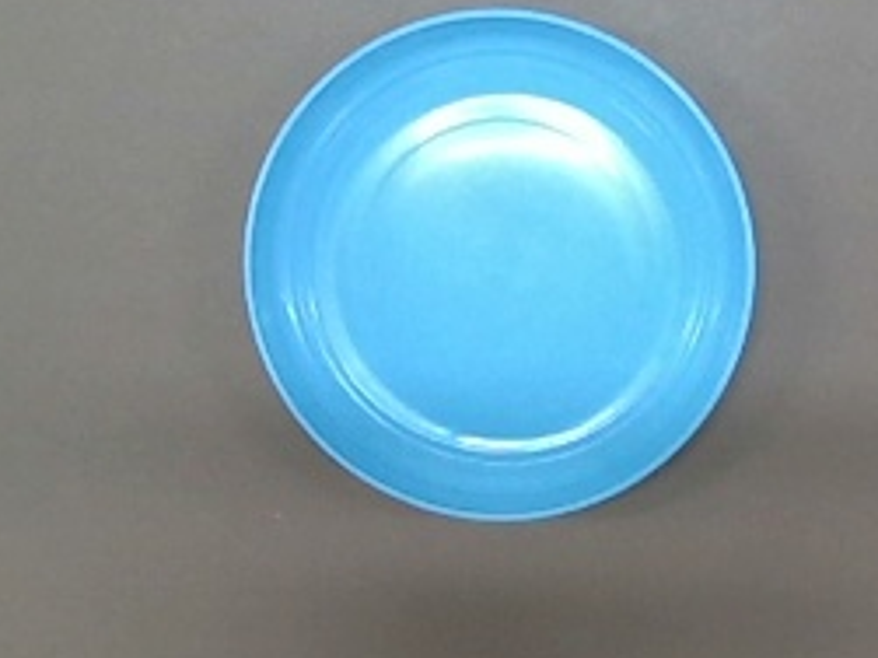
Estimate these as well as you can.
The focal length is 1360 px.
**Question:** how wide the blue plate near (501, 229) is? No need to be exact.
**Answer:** 0.20 metres

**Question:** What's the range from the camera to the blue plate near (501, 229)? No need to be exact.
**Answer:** 0.54 metres

